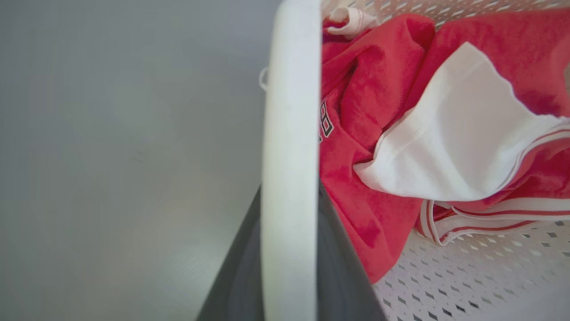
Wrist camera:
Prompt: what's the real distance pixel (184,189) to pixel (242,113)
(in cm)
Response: 7.1 centimeters

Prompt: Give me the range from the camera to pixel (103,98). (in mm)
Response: 137 millimeters

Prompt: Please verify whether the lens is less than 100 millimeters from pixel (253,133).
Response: no

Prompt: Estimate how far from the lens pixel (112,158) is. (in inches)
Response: 5.6 inches

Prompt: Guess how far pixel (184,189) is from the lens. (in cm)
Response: 15.9 centimeters

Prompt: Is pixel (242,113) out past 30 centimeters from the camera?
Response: no

